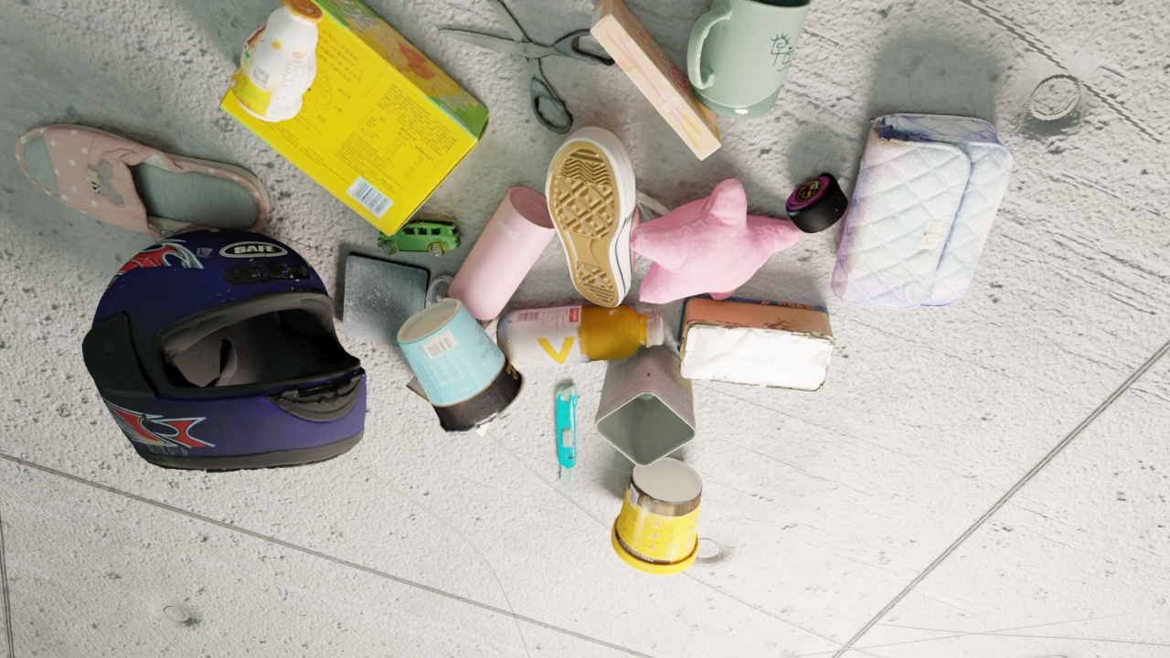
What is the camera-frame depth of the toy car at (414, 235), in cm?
92.5
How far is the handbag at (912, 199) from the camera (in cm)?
83.2
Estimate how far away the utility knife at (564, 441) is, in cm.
111.0
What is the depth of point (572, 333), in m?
0.934
